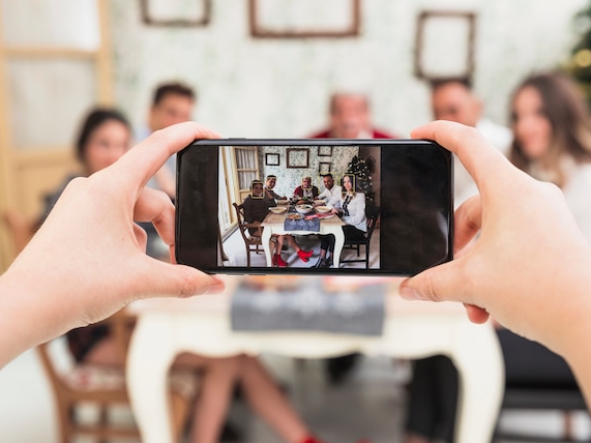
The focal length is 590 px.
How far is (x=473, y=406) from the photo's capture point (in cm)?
160

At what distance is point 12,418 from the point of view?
7.67 ft

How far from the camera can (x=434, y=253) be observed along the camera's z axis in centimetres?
75

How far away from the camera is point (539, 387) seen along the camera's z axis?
169 centimetres

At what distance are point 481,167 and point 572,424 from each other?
189cm

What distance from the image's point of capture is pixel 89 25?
374cm

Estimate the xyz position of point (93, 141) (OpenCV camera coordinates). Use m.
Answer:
(-0.81, -0.32, 2.37)

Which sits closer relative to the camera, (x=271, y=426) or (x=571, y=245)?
(x=571, y=245)

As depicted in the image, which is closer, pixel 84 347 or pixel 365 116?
pixel 84 347

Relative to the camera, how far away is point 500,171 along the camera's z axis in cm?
66

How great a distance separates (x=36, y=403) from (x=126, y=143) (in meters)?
1.15

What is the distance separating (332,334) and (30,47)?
2719mm

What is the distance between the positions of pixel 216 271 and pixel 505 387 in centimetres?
123

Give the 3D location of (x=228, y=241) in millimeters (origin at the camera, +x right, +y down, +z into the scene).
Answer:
(-86, 26, 757)

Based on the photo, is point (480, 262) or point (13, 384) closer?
point (480, 262)

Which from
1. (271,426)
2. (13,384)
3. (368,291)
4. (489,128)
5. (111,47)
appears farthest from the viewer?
(111,47)

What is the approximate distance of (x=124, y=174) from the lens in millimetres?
689

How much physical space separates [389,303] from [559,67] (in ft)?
9.58

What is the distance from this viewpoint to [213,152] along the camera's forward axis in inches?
29.5

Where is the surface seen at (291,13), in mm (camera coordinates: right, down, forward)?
(-27, -1371, 3893)

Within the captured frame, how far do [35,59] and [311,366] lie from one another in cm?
235

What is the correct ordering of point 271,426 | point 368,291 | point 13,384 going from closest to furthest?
point 368,291 → point 271,426 → point 13,384

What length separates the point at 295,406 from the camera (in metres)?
2.43
